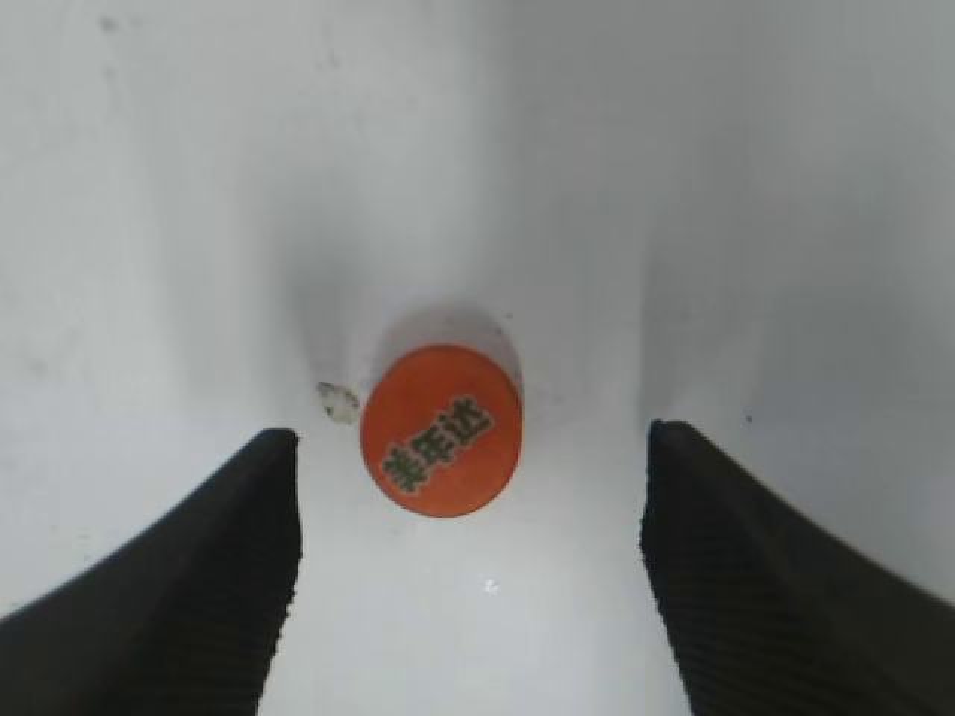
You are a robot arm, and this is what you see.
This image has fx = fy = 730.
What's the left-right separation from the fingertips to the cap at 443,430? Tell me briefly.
Just about 5mm to the left.

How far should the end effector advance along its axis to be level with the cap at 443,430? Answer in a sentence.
It's 7mm.

